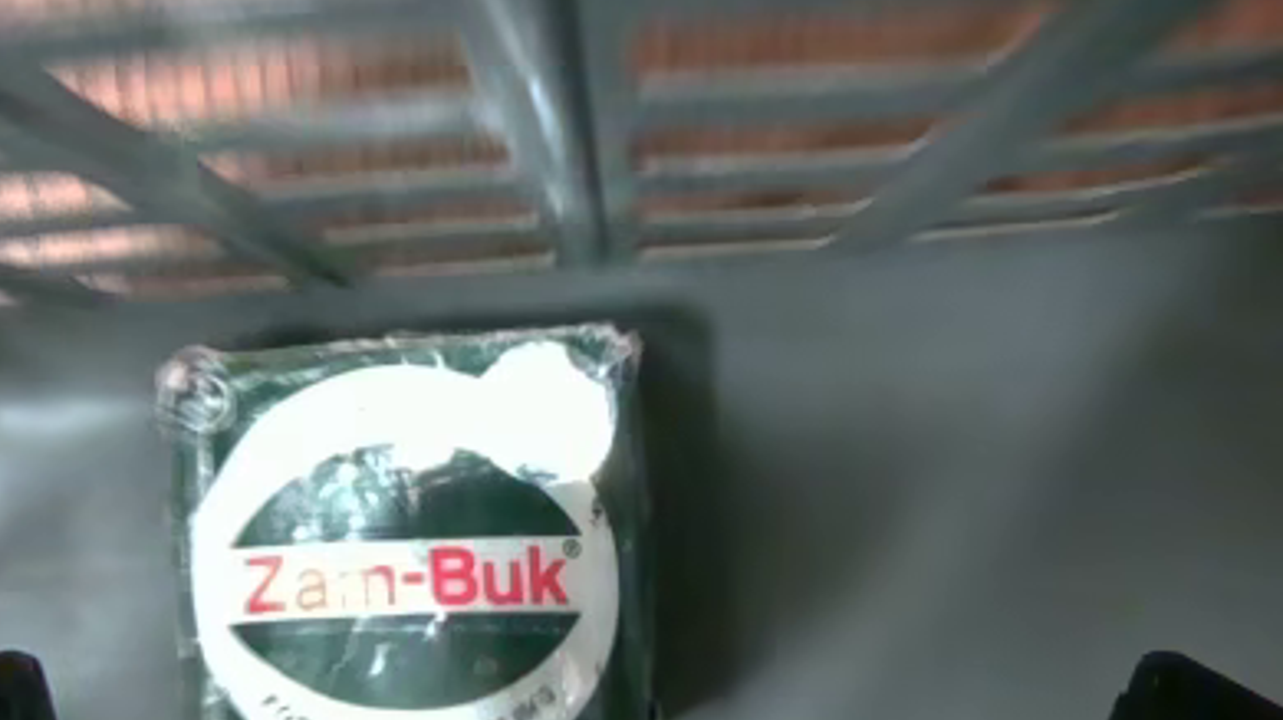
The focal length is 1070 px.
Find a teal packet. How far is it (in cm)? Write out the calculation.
Location: (409, 491)
Opposite edges: (178, 586), (644, 561)
Apparent size = √((644 - 178)² + (586 - 561)²) = 467 px
True size ≈ 6.2 cm
Distance from the camera = focal length × true size / apparent size = 1070 × 6.2 / 467 = 14.2 cm
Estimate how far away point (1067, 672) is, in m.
0.155
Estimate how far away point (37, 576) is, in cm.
16.3
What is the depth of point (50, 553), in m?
0.163
